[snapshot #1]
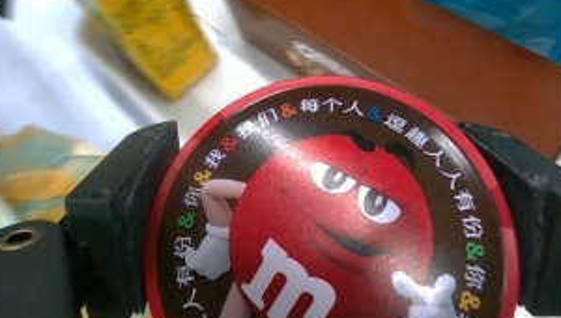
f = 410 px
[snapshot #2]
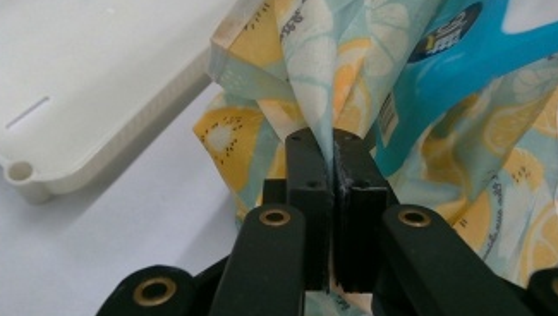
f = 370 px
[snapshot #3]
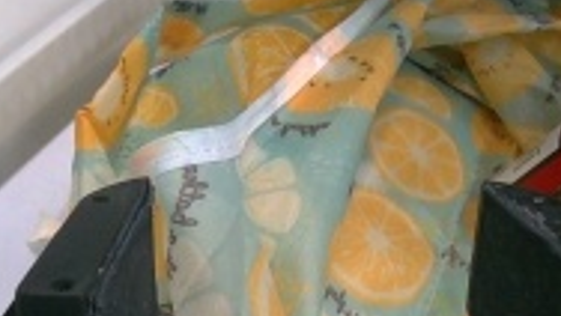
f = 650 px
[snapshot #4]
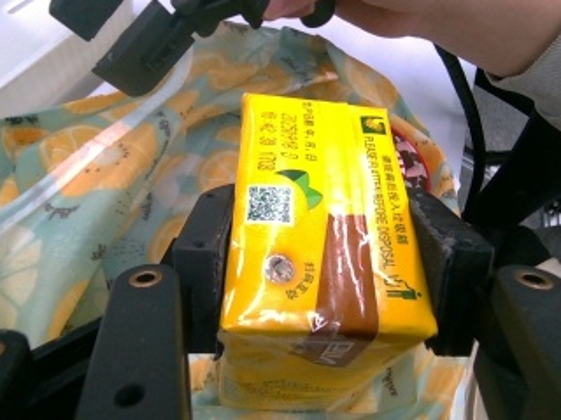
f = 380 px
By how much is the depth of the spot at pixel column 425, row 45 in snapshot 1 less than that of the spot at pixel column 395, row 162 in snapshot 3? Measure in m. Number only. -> 0.105
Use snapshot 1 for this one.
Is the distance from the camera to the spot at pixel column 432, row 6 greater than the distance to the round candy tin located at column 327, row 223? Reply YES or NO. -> YES.
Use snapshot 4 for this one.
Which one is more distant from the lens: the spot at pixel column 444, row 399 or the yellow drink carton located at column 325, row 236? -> spot at pixel column 444, row 399
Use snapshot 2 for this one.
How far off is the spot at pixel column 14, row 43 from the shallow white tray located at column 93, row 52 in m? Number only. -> 0.056
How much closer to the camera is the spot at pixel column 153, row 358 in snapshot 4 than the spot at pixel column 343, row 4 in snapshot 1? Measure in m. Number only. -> 0.142
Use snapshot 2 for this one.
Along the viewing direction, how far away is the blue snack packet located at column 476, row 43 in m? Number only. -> 0.113
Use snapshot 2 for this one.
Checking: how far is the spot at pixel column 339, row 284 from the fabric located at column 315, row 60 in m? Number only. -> 0.058
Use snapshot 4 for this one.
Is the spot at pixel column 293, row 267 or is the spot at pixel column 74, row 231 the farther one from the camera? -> spot at pixel column 74, row 231
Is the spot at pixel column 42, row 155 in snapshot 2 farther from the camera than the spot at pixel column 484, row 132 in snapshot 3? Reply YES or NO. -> NO.
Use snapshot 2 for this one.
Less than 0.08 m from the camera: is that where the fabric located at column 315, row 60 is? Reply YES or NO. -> NO.
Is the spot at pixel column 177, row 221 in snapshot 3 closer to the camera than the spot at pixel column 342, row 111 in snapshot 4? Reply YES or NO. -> NO.
